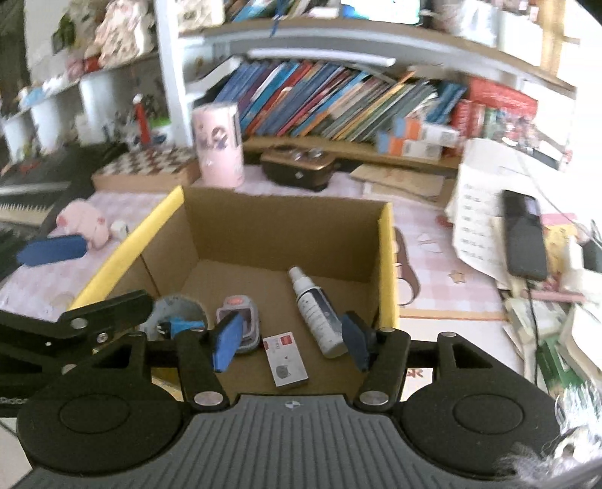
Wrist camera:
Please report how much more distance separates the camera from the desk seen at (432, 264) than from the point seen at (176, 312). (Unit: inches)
3.6
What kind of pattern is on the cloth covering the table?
It has a pale pink and white checked pattern.
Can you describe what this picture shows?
A black robotic gripper is positioned in front of an open cardboard box holding a few small items, on a cluttered table with a shelf of books behind it.
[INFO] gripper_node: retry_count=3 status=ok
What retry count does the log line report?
The log line reports a retry count of 3.
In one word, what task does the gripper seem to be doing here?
Packing
